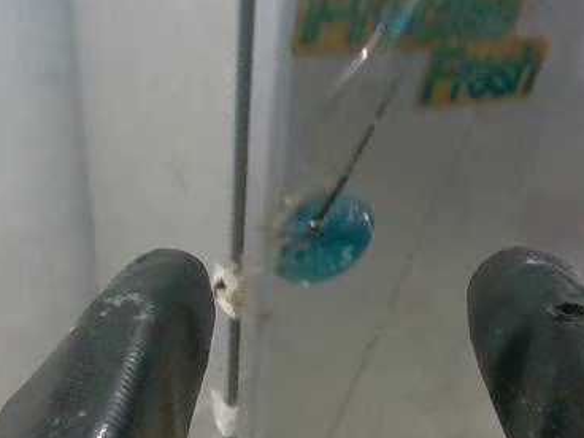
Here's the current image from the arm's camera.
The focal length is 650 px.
So how far is point (392, 322) from point (560, 78)? [centimeters]
22 cm
Any idea how far point (359, 437) is from point (218, 267)? [centimeters]
20 cm
Could you estimate how far point (560, 78) is from the camera? [centimeters]
47 cm
Need the closer of point (392, 322) and point (257, 103) to the camera.
point (257, 103)
So how much further back is point (218, 267) than point (284, 181), then? [centimeters]
8 cm
